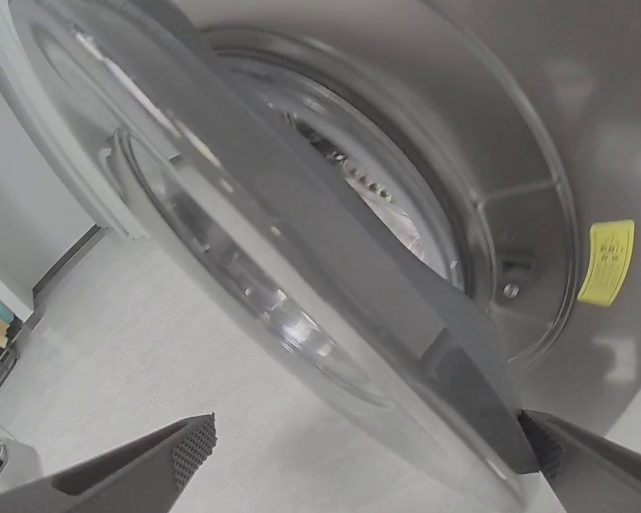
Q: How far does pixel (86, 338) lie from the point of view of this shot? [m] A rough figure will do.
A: Looks like 1.51 m.
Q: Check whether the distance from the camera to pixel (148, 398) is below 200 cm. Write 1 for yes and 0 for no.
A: 1
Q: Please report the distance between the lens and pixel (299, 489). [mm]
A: It's about 555 mm away.
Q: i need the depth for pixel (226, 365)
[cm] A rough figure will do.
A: Roughly 91 cm from the viewpoint.
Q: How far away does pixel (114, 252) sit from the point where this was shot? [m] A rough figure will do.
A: The depth is 2.16 m.
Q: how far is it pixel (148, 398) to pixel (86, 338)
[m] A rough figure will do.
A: ~0.87 m
